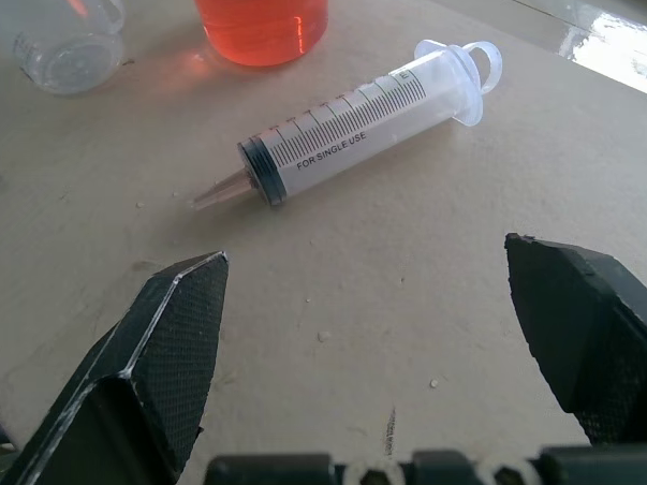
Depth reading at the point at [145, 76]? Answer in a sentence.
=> Along the camera's viewing axis, the point at [145, 76] is 0.268 m out.
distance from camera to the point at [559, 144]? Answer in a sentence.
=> The point at [559, 144] sits 0.226 m from the camera.
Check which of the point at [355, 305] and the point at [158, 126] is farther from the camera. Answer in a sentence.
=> Given the point at [355, 305] and the point at [158, 126], the farther one from the lens is the point at [158, 126].
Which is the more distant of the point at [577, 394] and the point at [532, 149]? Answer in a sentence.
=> Seen from the camera, of the point at [577, 394] and the point at [532, 149] the further one is the point at [532, 149].
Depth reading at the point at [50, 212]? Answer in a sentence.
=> The point at [50, 212] is at a depth of 0.222 m.
